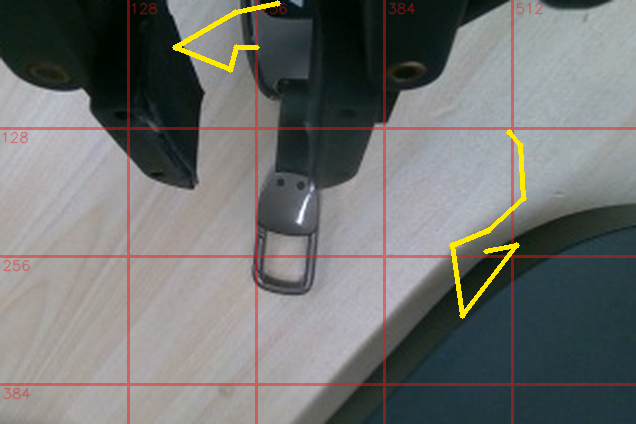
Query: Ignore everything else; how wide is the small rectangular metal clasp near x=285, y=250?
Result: ~2.0 cm
